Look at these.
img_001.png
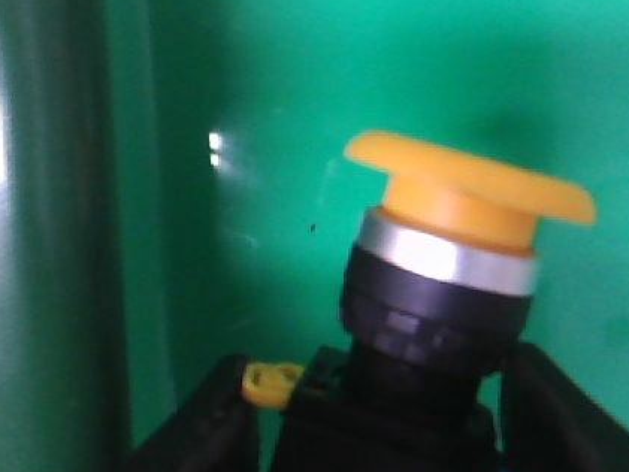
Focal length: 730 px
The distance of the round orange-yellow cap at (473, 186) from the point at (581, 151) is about 80 millimeters.
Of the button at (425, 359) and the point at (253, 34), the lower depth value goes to the button at (425, 359).
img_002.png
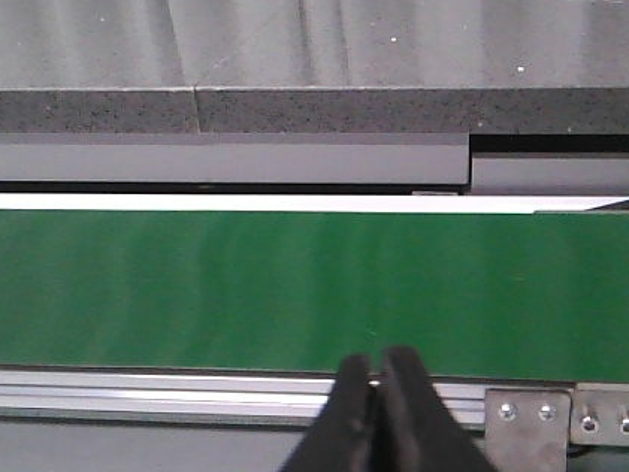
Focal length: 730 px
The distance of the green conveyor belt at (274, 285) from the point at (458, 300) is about 92 millimeters.
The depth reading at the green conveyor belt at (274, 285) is 373 millimeters.
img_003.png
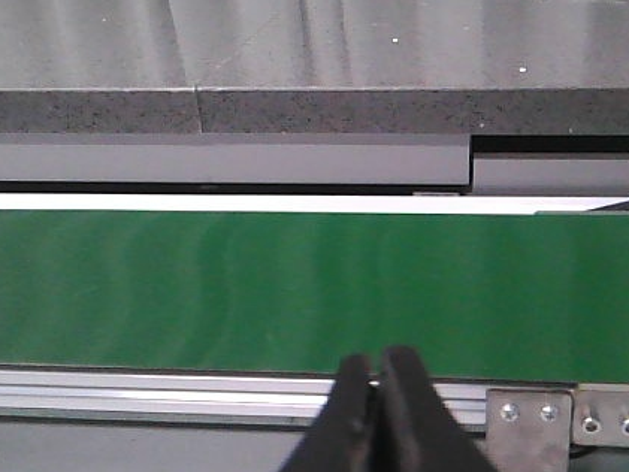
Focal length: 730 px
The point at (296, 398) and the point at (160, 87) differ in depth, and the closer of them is the point at (296, 398).
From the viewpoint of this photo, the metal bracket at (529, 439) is 299 millimeters away.
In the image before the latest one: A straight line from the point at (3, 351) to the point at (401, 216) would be 215 millimeters long.
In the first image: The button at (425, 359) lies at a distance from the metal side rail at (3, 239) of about 59 millimeters.
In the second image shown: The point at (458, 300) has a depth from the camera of 348 millimeters.
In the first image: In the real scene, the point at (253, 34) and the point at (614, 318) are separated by 108 millimeters, point to point.
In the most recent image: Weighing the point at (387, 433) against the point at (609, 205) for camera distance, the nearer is the point at (387, 433).
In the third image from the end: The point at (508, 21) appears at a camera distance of 165 millimeters.
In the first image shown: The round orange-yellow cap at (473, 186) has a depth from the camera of 101 millimeters.
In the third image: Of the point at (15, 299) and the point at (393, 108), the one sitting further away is the point at (393, 108).
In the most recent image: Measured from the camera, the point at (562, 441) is 297 millimeters away.
